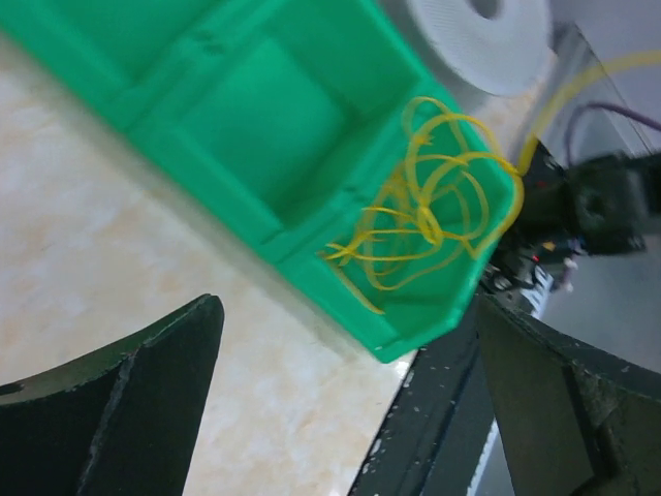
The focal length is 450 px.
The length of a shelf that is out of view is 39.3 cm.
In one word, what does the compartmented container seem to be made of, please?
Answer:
Plastic
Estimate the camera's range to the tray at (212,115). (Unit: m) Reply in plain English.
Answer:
Looks like 0.326 meters.
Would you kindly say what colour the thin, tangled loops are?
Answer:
Yellow
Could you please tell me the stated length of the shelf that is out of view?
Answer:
The shelf's stated length is 39.3 cm.
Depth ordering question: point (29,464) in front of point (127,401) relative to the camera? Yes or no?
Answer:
yes
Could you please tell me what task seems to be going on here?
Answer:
Sorting rubber bands or similar loops
